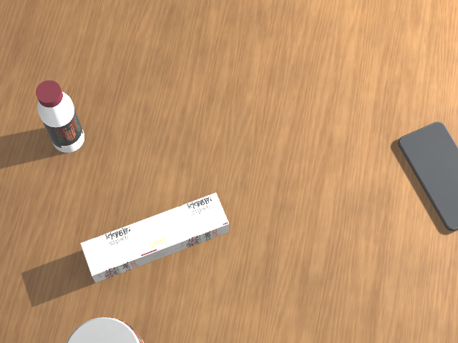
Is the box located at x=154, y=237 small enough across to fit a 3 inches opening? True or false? true
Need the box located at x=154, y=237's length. approx. 7.0 inches
